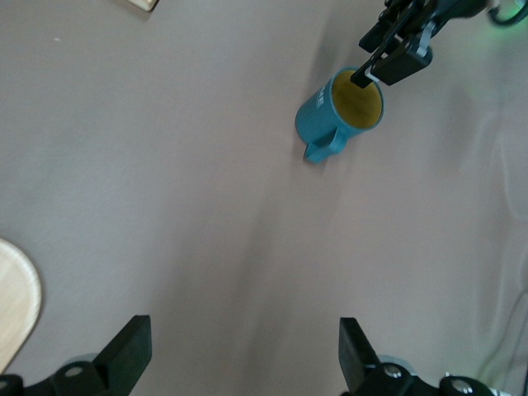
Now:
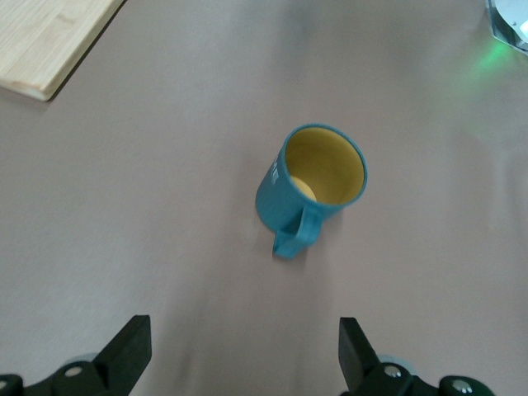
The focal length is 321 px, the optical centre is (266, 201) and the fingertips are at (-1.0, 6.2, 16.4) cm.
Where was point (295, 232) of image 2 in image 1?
[327, 144]
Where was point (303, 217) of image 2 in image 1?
[336, 134]
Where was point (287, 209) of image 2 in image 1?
[323, 128]
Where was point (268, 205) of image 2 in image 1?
[307, 123]
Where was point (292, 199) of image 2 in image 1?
[330, 120]
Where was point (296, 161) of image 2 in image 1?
[338, 93]
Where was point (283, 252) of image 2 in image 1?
[314, 157]
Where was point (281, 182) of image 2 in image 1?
[324, 107]
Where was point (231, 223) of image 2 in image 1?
[277, 131]
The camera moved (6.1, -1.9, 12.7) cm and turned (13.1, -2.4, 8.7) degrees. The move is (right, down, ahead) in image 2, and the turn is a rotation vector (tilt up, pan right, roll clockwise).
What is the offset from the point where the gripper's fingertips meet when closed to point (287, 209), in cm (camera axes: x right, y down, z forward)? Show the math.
Match in image 1: (323, 128)
Lens distortion: small
Without the rotation = (323, 128) rotated by (-13.1, 2.4, -8.7) degrees = (329, 194)
Shift in x = 329 − 287 = 42 px
Pixels from centre = 329 − 266 = 63 px
Depth = (focal length × move right − pixels from centre × move ahead) / shift = (321 × 6.1 − 63 × 12.7) / 42 = (1958.1 − 800.1) / 42 = 1158 / 42 = 27.6 cm
Right of the camera = (x − centre x) × depth / focal length = (287 − 266) × 27.6 / 321 = 1.8 cm
Down from the camera = (y − centre y) × depth / focal length = (209 − 201) × 27.6 / 321 = 0.7 cm
Offset = (right, down, depth) − fingertips = (1.8, 0.7, 27.6) − (-1.0, 6.2, 16.4) = (2.8, -5.5, 11.2) cm
If I closed now, would that point be between the fingertips? no
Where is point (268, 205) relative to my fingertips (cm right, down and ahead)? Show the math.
Match in image 1: (307, 123)
Lens distortion: small
Without the rotation = (307, 123) rotated by (-13.1, 2.4, -8.7) degrees = (313, 191)
Shift in x = 313 − 268 = 45 px
Pixels from centre = 313 − 266 = 47 px
Depth = (focal length × move right − pixels from centre × move ahead) / shift = (321 × 6.1 − 47 × 12.7) / 45 = (1958.1 − 596.9) / 45 = 1361.2 / 45 = 30.2 cm
Right of the camera = (x − centre x) × depth / focal length = (268 − 266) × 30.2 / 321 = 0.2 cm
Down from the camera = (y − centre y) × depth / focal length = (205 − 201) × 30.2 / 321 = 0.4 cm
Offset = (right, down, depth) − fingertips = (0.2, 0.4, 30.2) − (-1.0, 6.2, 16.4) = (1.2, -5.8, 13.8) cm
If I closed now, would that point be between the fingertips? no
